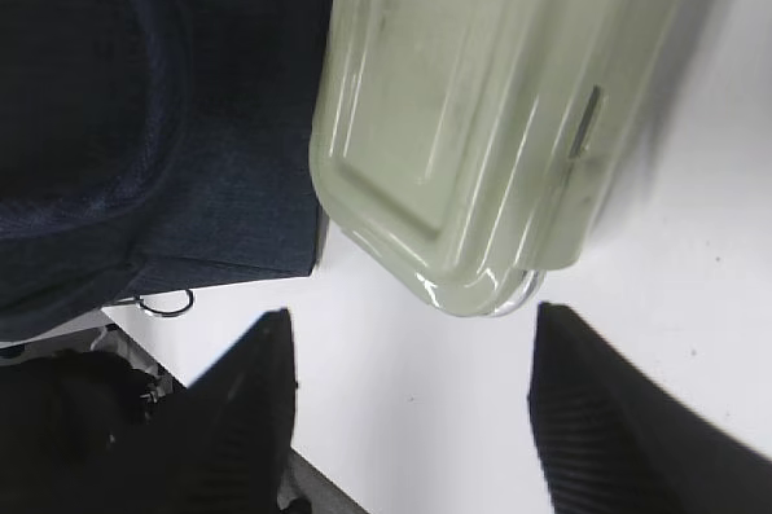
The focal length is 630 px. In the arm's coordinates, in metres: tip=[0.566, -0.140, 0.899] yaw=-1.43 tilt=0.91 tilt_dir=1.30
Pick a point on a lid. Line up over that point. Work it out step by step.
Lid: at (494, 49)
Going straight down, the gripper lands at: (684, 271)
Offset right in the image ≈ -0.023 m
Offset up in the image ≈ 0.064 m
Image right, in the arm's axes = (cos(yaw), sin(yaw)) = (cos(-1.43), sin(-1.43)) = (0.140, -0.990)
Image up, in the arm's axes = (-sin(yaw), cos(yaw)) = (0.990, 0.140)
Move = offset right * image right + offset up * image up = -0.023 * (0.140, -0.990) + 0.064 * (0.990, 0.140) = (0.060, 0.032) m
Goal = tip + move = (0.566, -0.140) + (0.060, 0.032) = (0.626, -0.108) m
Distance to move = sqrt(0.060^2 + 0.032^2) = 0.068 m
Lined up already (within 0.02 m)? 0.068 >= 0.02, so no
